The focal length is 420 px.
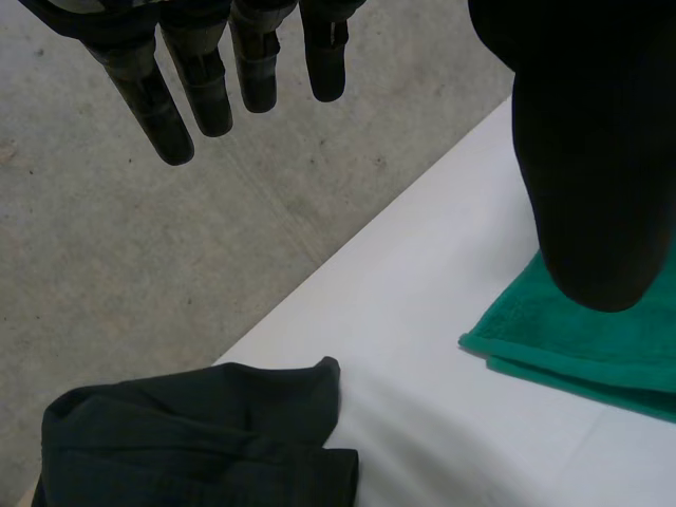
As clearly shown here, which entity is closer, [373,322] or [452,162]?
[373,322]

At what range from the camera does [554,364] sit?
0.26 meters

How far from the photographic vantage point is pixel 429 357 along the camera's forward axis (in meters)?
0.35

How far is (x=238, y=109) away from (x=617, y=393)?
623 millimetres

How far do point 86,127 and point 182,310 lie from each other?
29.6 centimetres

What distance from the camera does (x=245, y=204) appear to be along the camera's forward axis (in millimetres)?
680

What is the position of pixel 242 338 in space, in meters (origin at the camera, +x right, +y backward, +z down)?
(-0.160, -0.685, 0.135)

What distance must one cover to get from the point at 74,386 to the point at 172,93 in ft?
1.48

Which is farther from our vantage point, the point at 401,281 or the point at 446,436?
the point at 401,281

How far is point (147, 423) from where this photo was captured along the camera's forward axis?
0.920ft

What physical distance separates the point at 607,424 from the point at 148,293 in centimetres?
59.3

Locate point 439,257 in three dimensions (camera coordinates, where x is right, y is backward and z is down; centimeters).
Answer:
(11.6, -48.0, 0.0)

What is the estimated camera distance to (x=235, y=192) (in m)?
0.67

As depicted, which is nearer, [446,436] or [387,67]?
[446,436]

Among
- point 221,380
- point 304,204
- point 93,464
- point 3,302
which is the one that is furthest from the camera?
point 304,204

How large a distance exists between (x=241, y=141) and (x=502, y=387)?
1.804ft

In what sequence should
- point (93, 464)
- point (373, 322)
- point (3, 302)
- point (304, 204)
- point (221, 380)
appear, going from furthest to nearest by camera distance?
point (304, 204), point (3, 302), point (373, 322), point (221, 380), point (93, 464)

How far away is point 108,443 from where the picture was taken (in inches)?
10.46

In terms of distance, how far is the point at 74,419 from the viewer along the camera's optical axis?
27.3 centimetres

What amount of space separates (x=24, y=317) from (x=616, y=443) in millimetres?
669

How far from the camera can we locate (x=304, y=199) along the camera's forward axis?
0.72 m

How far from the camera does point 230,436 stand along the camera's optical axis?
300 millimetres

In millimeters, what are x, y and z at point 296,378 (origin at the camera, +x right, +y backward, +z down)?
(-38, -372, 109)
